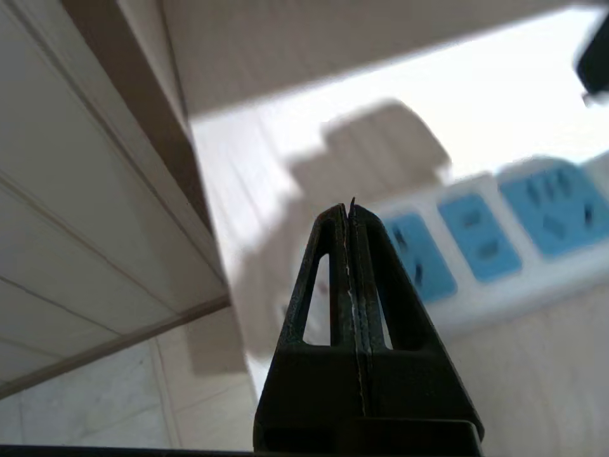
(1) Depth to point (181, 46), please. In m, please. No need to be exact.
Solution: Roughly 0.24 m
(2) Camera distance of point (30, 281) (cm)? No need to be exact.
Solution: Roughly 62 cm
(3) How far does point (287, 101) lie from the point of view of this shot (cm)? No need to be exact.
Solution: Roughly 22 cm
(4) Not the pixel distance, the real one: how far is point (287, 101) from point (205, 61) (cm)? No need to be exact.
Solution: Roughly 6 cm
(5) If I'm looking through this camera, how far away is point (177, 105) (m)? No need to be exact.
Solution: Roughly 0.23 m
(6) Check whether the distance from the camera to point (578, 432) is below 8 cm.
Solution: No
